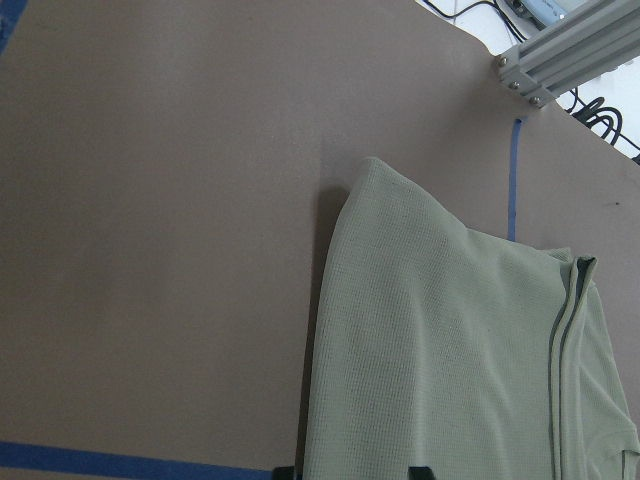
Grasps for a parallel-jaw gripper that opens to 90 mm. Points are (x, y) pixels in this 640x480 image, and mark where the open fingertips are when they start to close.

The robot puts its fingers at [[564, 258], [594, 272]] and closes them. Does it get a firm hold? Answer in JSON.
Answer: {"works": true}

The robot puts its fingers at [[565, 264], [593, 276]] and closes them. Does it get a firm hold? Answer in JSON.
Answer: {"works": true}

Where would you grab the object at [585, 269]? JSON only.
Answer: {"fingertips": [[563, 268], [596, 286]]}

